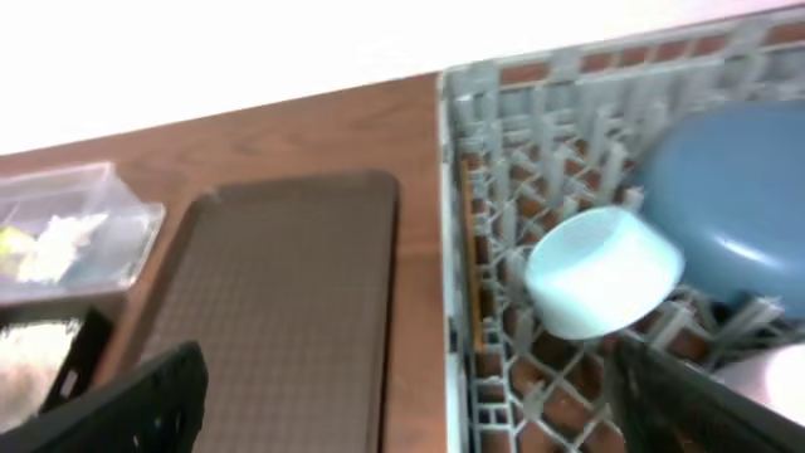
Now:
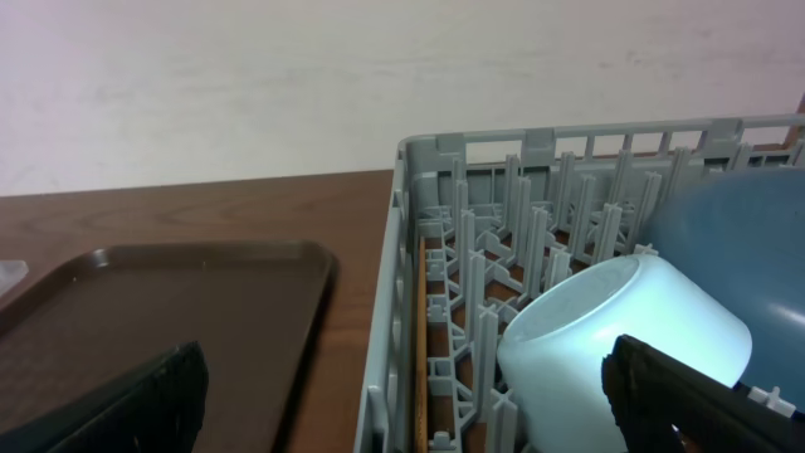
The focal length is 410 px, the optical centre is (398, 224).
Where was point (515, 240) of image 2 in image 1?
[541, 155]
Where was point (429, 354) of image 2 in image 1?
[478, 261]
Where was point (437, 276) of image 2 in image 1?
[478, 196]
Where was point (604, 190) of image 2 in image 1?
[624, 96]
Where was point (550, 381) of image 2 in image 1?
[554, 299]
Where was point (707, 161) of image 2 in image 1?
[728, 60]
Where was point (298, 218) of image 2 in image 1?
[355, 140]
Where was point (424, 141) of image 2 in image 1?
[460, 71]
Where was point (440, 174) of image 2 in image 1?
[475, 96]
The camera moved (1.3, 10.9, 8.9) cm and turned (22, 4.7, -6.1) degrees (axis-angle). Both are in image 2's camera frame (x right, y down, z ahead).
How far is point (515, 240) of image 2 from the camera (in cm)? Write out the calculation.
Match in image 1: (541, 155)
Lens distortion: small
Corrected for the turn = (541, 155) rotated by (-22, -4.7, 6.1) degrees = (504, 328)
Parallax in y = 328 - 240 = 88 px
Pixels from centre = 328 - 224 = 104 px
Depth = (focal length * move down - pixels from centre * move ahead) / parallax = (410 * 10.9 - 104 * 8.9) / 88 = (4469 - 925.6) / 88 = 3543.4 / 88 = 40.3 cm
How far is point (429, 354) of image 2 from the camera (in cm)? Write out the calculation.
Match in image 1: (478, 261)
Lens distortion: small
Corrected for the turn = (478, 261) rotated by (-22, -4.7, 6.1) degrees = (437, 440)
Parallax in y = 440 - 354 = 86 px
Pixels from centre = 440 - 224 = 216 px
Depth = (focal length * move down - pixels from centre * move ahead) / parallax = (410 * 10.9 - 216 * 8.9) / 86 = (4469 - 1922.4) / 86 = 2546.6 / 86 = 29.6 cm
